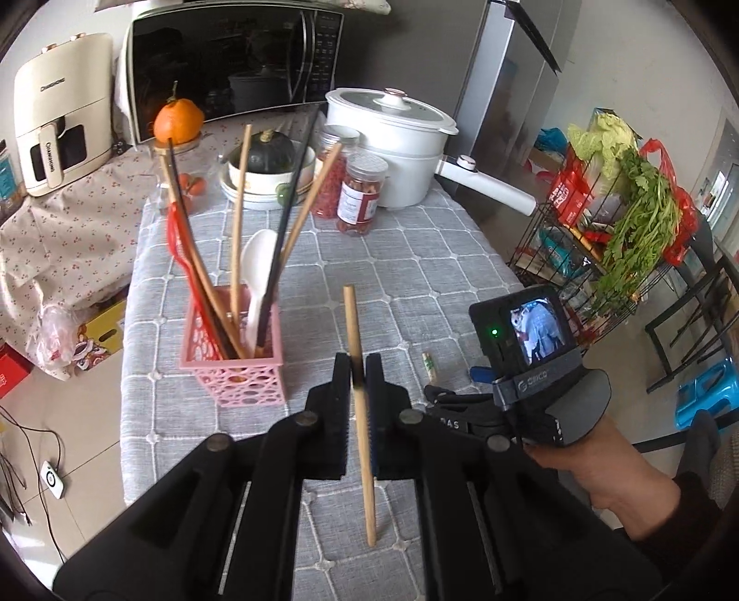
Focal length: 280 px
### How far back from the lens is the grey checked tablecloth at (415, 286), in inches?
approximately 15.4 in

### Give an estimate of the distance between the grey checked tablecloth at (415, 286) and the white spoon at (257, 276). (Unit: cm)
approximately 23.7 cm

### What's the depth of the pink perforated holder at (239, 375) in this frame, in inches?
approximately 7.6 in

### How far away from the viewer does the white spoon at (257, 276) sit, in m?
approximately 0.213 m

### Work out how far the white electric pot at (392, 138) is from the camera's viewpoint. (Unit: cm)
approximately 37.9 cm

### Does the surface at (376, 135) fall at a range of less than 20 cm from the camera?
no

